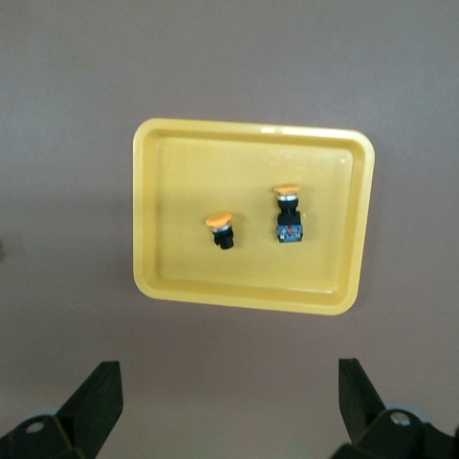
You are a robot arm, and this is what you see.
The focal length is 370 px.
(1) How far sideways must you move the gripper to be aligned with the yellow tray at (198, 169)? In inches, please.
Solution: 2.7 inches left.
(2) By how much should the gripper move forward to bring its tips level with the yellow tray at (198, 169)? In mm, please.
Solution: 395 millimeters.
